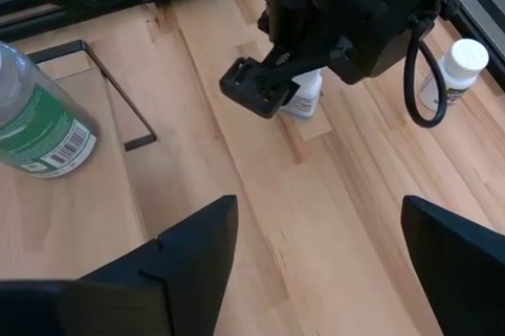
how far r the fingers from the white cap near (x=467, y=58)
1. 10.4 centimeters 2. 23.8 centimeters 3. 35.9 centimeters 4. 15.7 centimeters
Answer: 3. 35.9 centimeters
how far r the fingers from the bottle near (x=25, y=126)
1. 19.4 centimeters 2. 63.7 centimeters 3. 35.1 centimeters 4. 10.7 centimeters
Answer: 1. 19.4 centimeters
